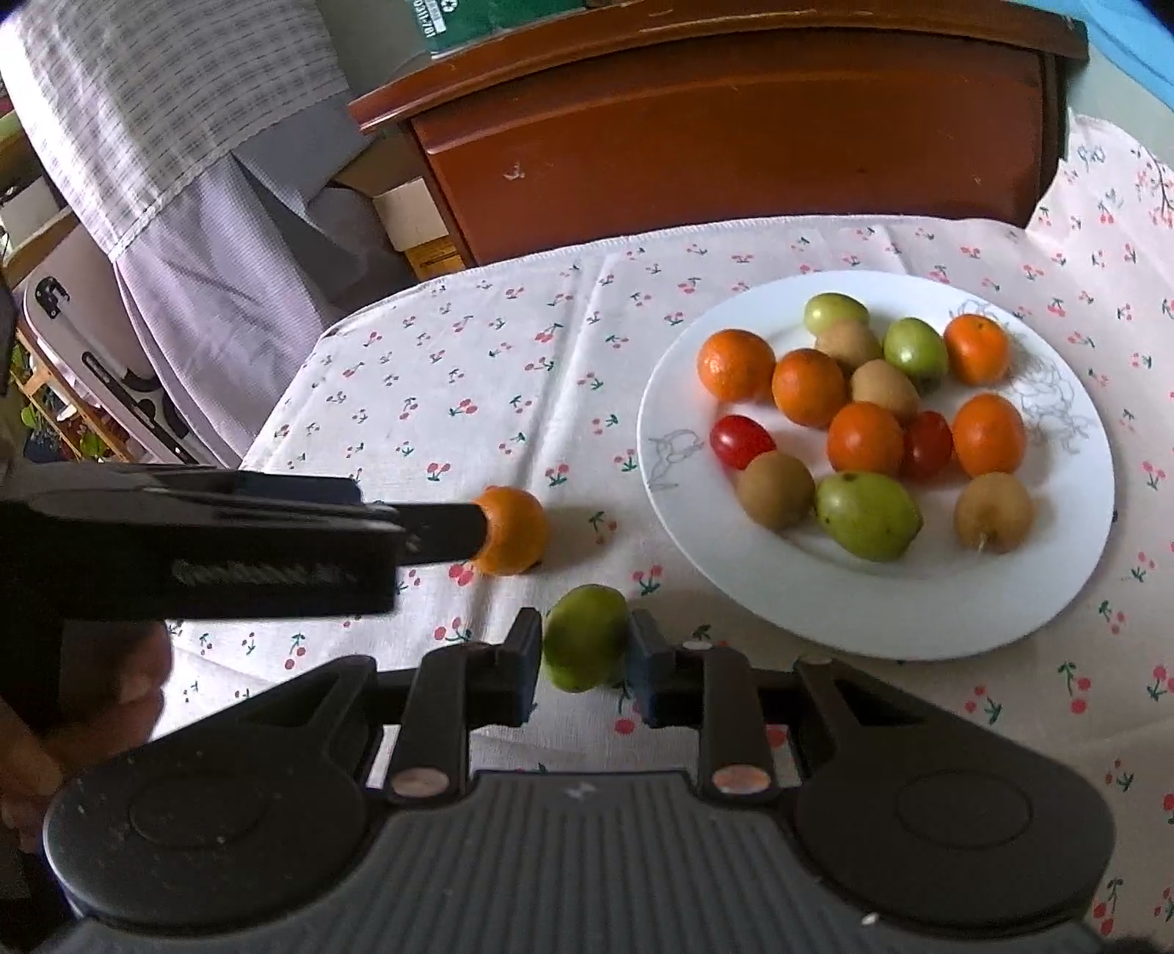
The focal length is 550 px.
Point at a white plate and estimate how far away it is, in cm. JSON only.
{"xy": [866, 617], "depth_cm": 14.8}
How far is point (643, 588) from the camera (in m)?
0.19
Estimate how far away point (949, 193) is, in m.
0.26
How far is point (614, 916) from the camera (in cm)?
3.7
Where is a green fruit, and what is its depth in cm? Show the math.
Position in the image: (585, 637)
Edge pixels: (579, 693), (590, 585)
Apparent span = √((590 − 579)² + (693 − 585)²) = 109 px
True span ≈ 2.9 cm
Depth = focal length × true span / apparent span = 550 × 2.9 / 109 = 14.6 cm
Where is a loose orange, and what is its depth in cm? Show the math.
Position in the image: (518, 530)
Edge pixels: (509, 575), (511, 487)
Apparent span = √((511 − 509)² + (575 − 487)²) = 88 px
True span ≈ 3.3 cm
Depth = focal length × true span / apparent span = 550 × 3.3 / 88 = 20.6 cm
